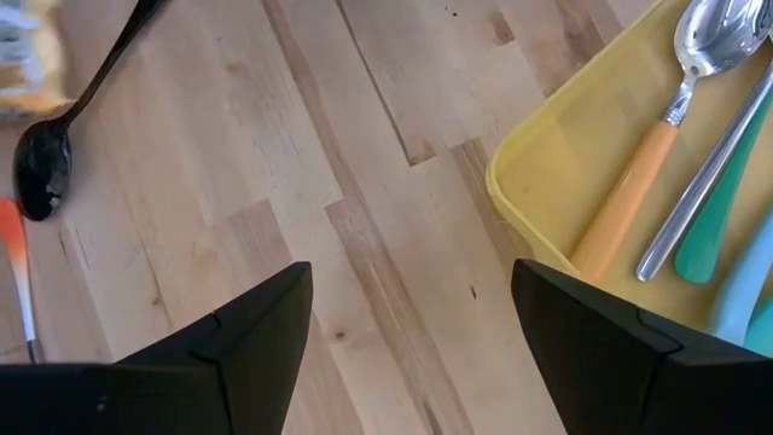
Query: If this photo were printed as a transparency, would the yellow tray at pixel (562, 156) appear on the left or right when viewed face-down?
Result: left
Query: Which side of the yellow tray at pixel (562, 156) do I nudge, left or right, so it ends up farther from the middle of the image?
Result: left
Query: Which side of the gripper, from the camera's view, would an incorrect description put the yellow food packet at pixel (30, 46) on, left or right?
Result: right
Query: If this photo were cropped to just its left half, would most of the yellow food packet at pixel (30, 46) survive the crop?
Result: yes
